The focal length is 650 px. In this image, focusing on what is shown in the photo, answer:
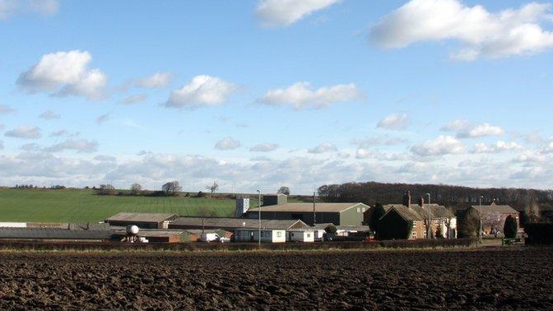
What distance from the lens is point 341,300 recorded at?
2093cm

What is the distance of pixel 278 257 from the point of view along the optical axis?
150ft

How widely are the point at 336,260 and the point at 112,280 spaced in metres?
19.9

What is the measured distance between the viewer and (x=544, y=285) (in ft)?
82.8

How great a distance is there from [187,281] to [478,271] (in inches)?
579

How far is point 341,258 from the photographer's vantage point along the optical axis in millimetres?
44863

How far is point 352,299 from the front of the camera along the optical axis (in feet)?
69.9

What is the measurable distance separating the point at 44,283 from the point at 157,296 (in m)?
5.70

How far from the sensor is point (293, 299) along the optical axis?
21.2m

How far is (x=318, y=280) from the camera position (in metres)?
27.2

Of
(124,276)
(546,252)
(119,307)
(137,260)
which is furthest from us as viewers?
(546,252)

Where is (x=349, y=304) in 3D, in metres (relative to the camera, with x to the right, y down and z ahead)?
(2.20, 4.50, 20.08)

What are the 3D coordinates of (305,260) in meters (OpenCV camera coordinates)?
(1.90, 6.84, 42.99)

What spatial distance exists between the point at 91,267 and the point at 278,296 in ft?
48.9

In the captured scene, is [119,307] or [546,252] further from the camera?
[546,252]

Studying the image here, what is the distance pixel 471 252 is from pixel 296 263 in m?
21.2

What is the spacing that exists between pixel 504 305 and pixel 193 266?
19.5 m

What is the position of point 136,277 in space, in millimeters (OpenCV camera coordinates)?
(-5871, 5110, 27476)

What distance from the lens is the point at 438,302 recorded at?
67.4 feet

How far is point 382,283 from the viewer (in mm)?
26195

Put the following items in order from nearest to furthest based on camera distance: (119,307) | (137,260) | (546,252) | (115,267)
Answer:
(119,307), (115,267), (137,260), (546,252)

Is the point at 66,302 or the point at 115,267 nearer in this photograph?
the point at 66,302

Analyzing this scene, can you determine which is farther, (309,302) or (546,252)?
(546,252)
